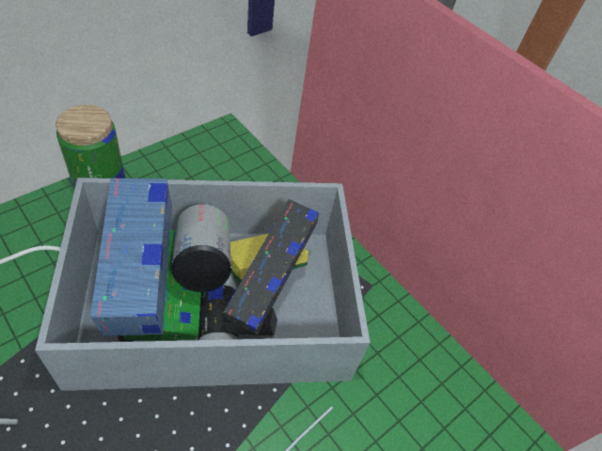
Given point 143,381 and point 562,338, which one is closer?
point 143,381

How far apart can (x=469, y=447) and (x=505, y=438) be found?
5.4 cm

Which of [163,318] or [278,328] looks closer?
[163,318]

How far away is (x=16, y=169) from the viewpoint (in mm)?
2088

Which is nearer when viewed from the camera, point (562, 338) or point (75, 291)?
point (75, 291)

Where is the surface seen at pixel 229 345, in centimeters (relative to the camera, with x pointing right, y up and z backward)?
(-8.2, -13.9, -60.5)

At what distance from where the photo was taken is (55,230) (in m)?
0.817

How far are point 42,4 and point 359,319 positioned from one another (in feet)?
9.610

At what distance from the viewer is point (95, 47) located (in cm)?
263.7

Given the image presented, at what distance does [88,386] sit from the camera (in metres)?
0.665

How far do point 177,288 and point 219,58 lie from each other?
7.280 ft

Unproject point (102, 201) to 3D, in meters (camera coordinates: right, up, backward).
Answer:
(-0.290, 0.035, -0.764)

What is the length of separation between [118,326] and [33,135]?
1910 mm

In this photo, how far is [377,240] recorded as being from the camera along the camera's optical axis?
1.179 metres

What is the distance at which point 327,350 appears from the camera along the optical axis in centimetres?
63.7

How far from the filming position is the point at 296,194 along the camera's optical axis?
2.583 ft

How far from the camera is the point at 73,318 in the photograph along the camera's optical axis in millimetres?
692

